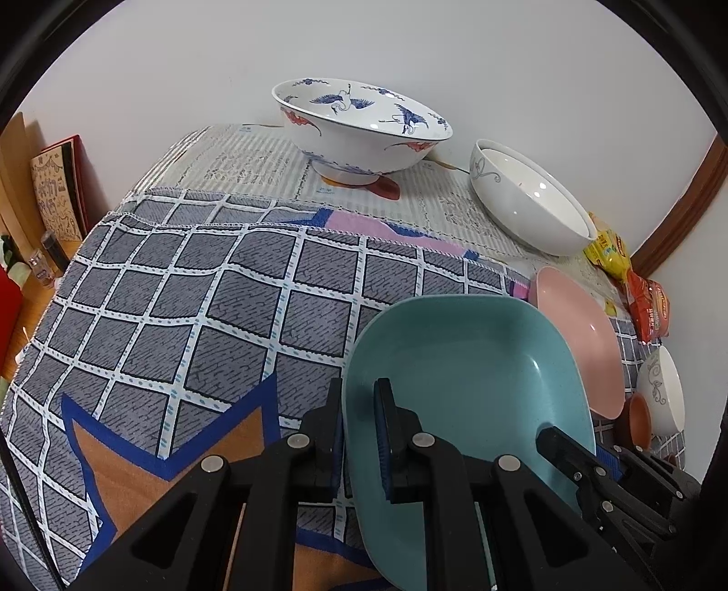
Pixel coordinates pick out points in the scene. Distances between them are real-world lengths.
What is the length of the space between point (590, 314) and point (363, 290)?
0.255 meters

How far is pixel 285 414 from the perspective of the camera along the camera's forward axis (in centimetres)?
12.9

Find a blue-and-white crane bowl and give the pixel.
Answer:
(359, 122)

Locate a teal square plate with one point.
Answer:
(468, 364)

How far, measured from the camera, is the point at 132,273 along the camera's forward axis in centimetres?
14.2

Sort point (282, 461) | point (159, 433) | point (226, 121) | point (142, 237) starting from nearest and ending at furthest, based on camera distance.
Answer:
point (282, 461), point (159, 433), point (142, 237), point (226, 121)

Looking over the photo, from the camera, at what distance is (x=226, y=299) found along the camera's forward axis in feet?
0.459

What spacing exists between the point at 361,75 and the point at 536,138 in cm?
27.4

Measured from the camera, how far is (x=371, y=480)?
10.3cm

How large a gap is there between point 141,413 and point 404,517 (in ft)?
0.420

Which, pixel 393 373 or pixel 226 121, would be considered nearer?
pixel 393 373

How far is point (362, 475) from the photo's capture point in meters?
0.103

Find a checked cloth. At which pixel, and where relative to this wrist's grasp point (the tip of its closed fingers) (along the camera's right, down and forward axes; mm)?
(181, 290), offset (-106, -50, 12)

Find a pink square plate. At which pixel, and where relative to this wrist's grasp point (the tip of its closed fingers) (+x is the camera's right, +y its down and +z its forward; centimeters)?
(583,335), offset (23.5, -1.5, 9.4)

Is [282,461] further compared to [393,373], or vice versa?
[393,373]

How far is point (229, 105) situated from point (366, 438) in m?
0.417

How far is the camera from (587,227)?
0.270m

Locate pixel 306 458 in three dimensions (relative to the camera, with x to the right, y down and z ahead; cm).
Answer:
(-1.5, 4.2, 7.4)

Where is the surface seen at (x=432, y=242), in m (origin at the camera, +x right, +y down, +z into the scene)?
(0.059, -0.061, 0.217)

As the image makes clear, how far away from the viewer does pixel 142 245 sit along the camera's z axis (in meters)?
0.157

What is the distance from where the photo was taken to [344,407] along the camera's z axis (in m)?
0.098
